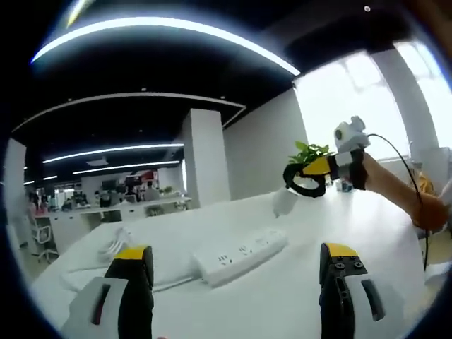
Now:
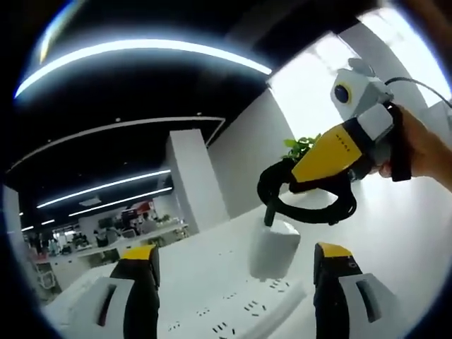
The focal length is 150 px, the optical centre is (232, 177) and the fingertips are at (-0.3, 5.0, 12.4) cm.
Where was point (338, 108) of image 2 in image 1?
[334, 141]
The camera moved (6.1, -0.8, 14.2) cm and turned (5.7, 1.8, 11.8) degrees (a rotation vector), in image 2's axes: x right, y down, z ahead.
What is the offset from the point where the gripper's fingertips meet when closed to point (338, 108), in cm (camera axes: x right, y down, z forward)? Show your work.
Match in image 1: (334, 141)
Lens distortion: too large to triangulate
Estimated depth ~ 13.4 cm
Right of the camera ~ 12.9 cm
Down from the camera ~ -8.4 cm
Offset = (right, down, depth) - fingertips = (12.9, -8.4, 13.4) - (-0.3, 5.0, 12.4) = (13.2, -13.4, 1.0) cm
Between the fingers? no
